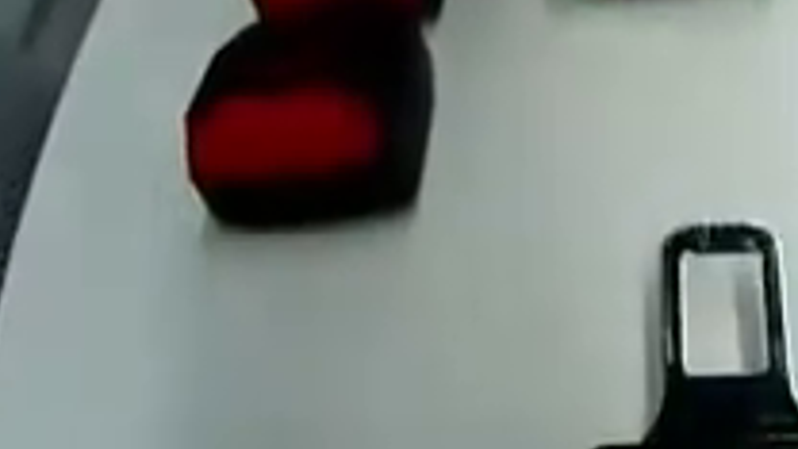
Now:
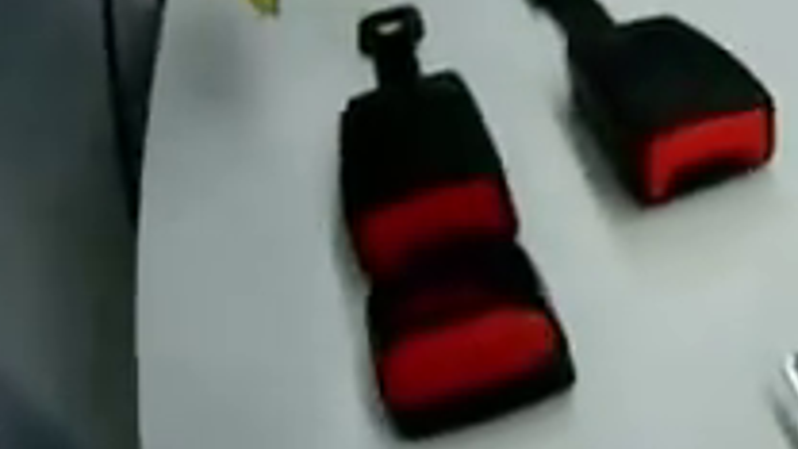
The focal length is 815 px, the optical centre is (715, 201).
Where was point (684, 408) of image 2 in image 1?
[530, 263]
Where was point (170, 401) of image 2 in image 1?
[70, 136]
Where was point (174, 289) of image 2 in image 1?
[119, 24]
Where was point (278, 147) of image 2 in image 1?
out of view
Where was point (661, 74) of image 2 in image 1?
out of view
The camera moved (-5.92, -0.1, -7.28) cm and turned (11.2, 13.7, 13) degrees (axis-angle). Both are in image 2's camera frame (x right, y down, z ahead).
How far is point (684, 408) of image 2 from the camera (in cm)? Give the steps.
Same point in image 1: (530, 263)
Lens distortion: small
Corrected for the turn = (530, 263) rotated by (-11.2, -13.7, -13) degrees = (339, 511)
Disparity in x = 339 − 684 = -345 px
Pixels from centre = 339 − 715 = -376 px
Depth = (focal length × move right − pixels from centre × move ahead) ÷ disparity = (815 × (-5.92) − (-376) × (-7.28)) ÷ (-345) = (-4824.8 − 2737.28) ÷ (-345) = -7562.08 ÷ (-345) = 21.9 cm
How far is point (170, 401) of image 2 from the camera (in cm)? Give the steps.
Same point in image 1: (70, 136)
Lens distortion: too large to triangulate
Depth ≈ 20.5 cm
